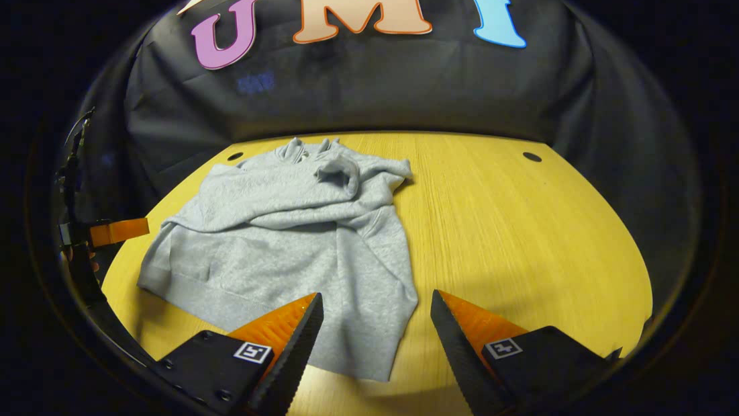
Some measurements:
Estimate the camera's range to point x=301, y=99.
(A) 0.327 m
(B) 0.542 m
B
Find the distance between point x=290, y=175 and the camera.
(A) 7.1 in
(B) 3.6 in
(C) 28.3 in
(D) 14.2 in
D
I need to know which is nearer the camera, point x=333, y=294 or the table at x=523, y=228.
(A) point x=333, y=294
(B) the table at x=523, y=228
A
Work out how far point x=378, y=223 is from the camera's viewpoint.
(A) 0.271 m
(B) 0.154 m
A
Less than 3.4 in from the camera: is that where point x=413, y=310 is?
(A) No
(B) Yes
A
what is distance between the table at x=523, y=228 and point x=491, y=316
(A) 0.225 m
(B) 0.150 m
A
